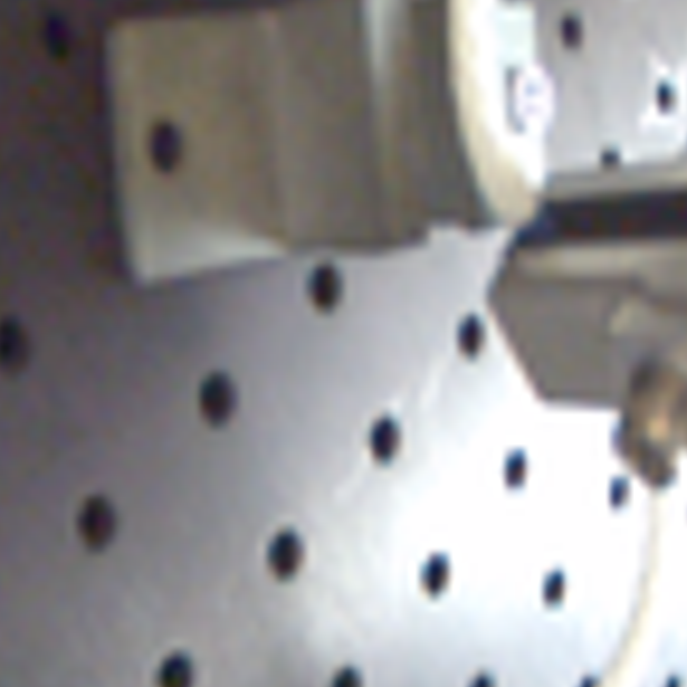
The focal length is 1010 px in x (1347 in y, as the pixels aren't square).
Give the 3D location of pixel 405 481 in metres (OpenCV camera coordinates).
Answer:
(0.011, 0.019, 0.181)

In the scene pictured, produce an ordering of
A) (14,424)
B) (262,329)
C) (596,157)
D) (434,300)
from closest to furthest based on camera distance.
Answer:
(14,424), (262,329), (434,300), (596,157)

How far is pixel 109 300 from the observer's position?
0.14 meters

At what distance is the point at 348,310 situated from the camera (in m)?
0.17

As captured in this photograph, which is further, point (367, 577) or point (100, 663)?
point (367, 577)

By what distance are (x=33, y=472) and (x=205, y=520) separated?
0.03m

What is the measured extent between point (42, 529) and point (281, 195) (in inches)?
2.10

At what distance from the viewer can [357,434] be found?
17.4 cm

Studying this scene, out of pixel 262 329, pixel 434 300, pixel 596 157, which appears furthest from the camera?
pixel 596 157

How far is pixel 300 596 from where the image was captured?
0.554ft

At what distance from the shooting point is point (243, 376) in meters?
0.16

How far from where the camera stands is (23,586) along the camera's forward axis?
14.0cm

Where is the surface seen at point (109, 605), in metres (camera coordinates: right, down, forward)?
(-0.035, 0.030, 0.148)

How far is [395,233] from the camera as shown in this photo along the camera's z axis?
13.9cm

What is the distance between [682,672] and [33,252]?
0.18 metres

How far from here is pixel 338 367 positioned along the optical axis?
0.560 feet

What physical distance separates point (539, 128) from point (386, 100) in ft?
0.20

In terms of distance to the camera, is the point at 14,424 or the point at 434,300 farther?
the point at 434,300

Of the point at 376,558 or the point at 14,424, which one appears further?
the point at 376,558

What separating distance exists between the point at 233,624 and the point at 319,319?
41 millimetres

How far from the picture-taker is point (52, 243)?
14.0 cm

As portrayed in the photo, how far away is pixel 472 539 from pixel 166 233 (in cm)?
8.0

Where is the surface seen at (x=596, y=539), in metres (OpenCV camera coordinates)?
(0.055, 0.033, 0.215)
